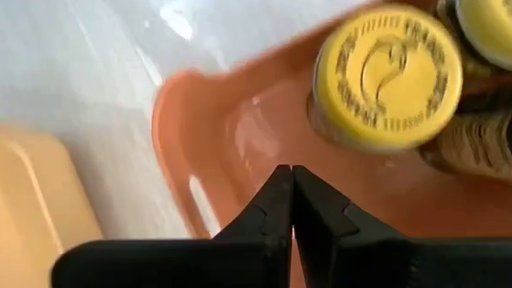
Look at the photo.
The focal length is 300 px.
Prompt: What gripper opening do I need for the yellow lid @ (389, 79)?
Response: Approximately 4.8 cm

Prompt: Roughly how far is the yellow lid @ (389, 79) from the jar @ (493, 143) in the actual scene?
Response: Approximately 6.0 cm

